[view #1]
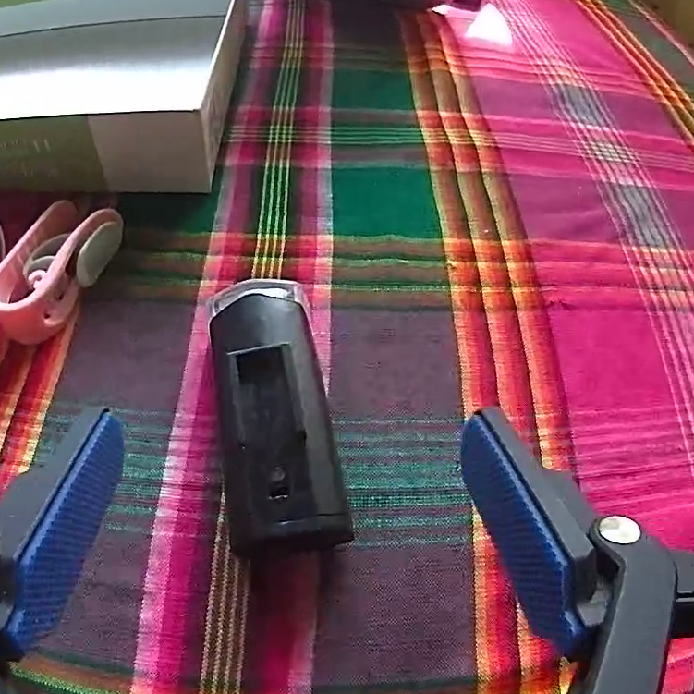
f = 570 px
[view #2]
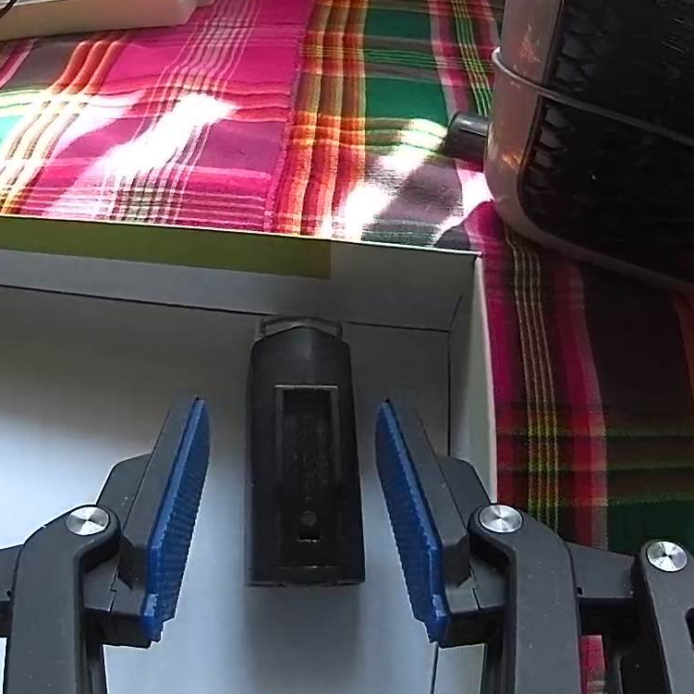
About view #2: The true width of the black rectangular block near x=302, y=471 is one inch.
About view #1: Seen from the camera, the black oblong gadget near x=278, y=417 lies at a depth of five inches.
